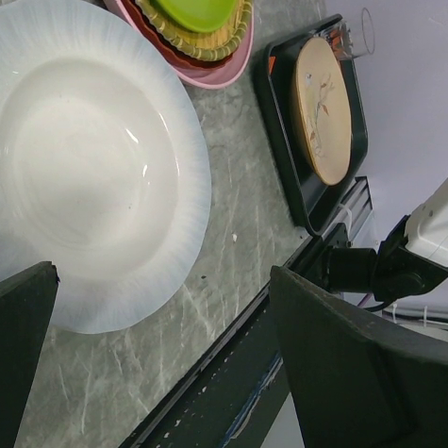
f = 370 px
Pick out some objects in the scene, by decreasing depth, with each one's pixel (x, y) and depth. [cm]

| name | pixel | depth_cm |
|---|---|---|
| beige oval plate | [321, 108] | 53.7 |
| clear drinking glass | [353, 37] | 53.3 |
| black tray | [313, 204] | 51.5 |
| yellow woven basket | [219, 44] | 32.0 |
| pink bowl | [221, 77] | 31.6 |
| red bowl | [172, 55] | 27.0 |

